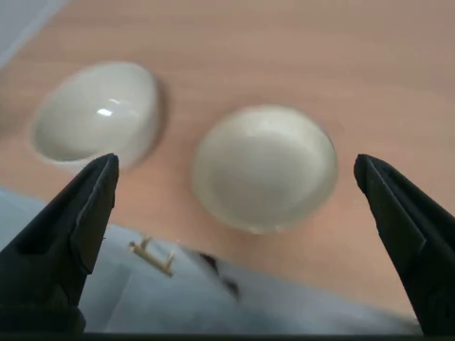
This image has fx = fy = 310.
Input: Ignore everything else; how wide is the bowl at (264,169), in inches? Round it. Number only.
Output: 5
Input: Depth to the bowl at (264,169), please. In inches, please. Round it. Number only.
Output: 13
